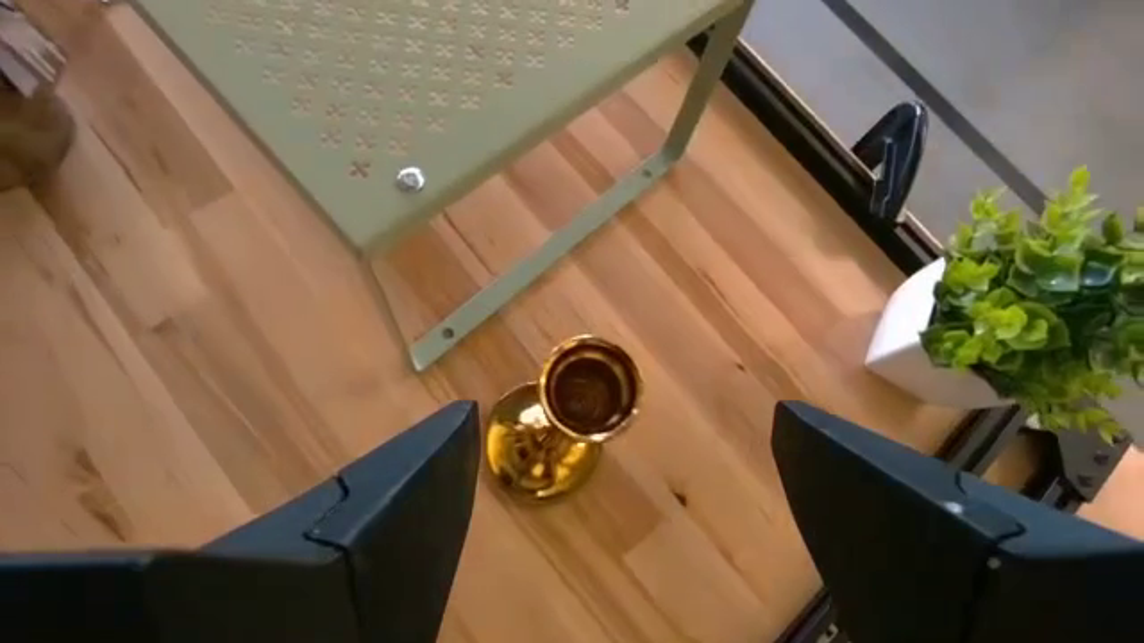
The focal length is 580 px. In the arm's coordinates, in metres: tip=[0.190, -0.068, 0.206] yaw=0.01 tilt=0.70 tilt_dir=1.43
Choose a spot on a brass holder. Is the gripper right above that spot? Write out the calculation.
Brass holder: pixel (555, 465)
Spot straight below the gripper: (553, 482)
Offset right in the picture ≈ 0.000 m
Offset up in the picture ≈ 0.009 m
Picture right, in the arm's axes = (cos(yaw), sin(yaw)) = (cos(0.01), sin(0.01)) = (1.000, 0.010)
Picture up, in the arm's axes = (-sin(yaw), cos(yaw)) = (-0.010, 1.000)
Move = offset right × picture right + offset up × picture up = 0.000 × (1.000, 0.010) + 0.009 × (-0.010, 1.000) = (0.000, 0.009) m
Goal = tip + move = (0.190, -0.068) + (0.000, 0.009) = (0.190, -0.059) m
Distance to move = √(0.000² + 0.009²) = 0.009 m
Lined up (within 0.02 m)? 0.009 < 0.02, so yes
